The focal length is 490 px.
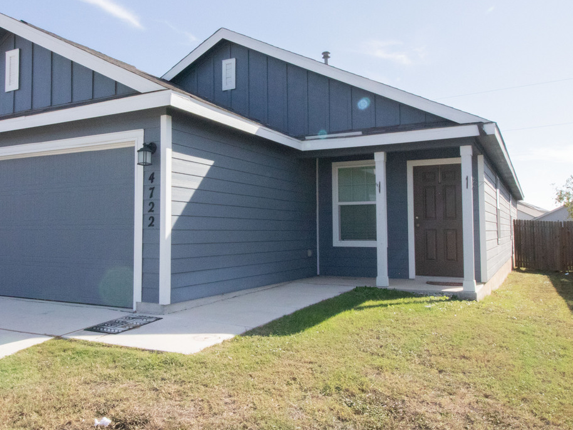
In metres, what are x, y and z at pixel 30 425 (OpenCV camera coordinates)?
(-1.57, 1.28, 2.88)

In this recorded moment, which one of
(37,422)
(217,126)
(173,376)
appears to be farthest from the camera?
(217,126)

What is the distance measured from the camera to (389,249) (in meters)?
9.45

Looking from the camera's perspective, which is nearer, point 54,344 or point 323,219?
point 54,344

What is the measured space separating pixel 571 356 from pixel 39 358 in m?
4.78

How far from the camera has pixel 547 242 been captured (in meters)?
15.3

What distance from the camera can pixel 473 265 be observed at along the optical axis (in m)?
7.55

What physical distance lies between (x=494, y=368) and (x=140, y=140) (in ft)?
15.0

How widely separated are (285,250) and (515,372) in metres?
5.07

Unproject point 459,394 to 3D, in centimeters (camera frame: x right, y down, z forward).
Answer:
(119, 125, 363)

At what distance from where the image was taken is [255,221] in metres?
7.85

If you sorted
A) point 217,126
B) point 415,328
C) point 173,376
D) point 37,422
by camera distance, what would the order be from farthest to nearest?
point 217,126
point 415,328
point 173,376
point 37,422

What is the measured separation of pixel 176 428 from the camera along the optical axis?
9.50ft

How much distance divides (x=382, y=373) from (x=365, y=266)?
579 cm

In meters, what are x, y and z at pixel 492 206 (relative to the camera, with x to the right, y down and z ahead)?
(4.09, -0.18, 10.44)

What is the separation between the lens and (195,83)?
33.7ft

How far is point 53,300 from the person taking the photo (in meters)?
6.81

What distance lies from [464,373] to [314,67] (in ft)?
20.9

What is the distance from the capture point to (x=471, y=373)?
4090 mm

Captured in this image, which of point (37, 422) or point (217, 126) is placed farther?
point (217, 126)

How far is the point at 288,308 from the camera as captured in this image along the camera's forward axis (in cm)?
648

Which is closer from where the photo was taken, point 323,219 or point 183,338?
point 183,338

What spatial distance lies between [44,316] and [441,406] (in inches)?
184
